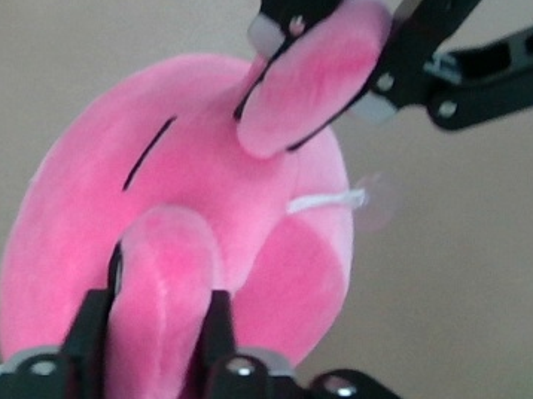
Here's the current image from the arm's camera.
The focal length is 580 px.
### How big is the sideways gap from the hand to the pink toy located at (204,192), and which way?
14 millimeters to the right, approximately.

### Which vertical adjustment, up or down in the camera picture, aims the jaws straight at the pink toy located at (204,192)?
That's a move up.

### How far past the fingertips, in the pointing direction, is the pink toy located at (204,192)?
Roughly 16 millimeters.

